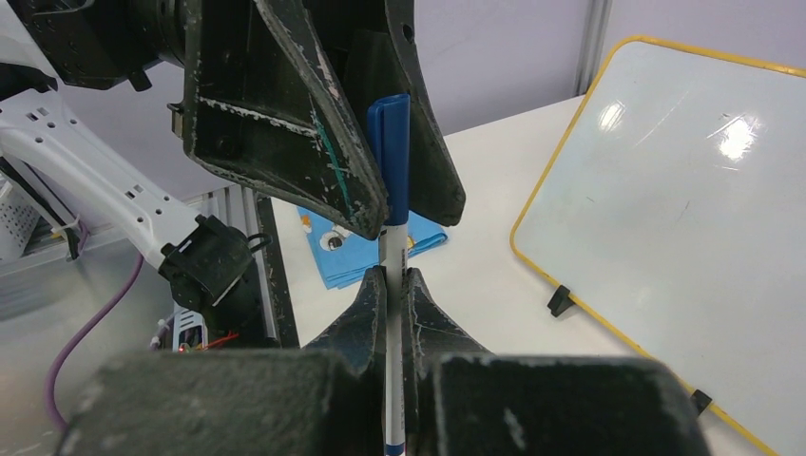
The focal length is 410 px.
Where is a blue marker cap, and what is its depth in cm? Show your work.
Pixel: (387, 113)
Edges: (388, 97), (388, 224)
Size in pixels = 224 - 97 = 127 px
Real size ≈ 3.9 cm
Depth = focal length · real size / size in pixels = 410 · 3.9 / 127 = 12.6 cm
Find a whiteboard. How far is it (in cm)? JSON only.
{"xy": [662, 223], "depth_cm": 40.0}
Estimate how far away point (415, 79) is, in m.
0.155
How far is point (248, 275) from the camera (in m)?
0.579
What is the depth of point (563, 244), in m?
0.479
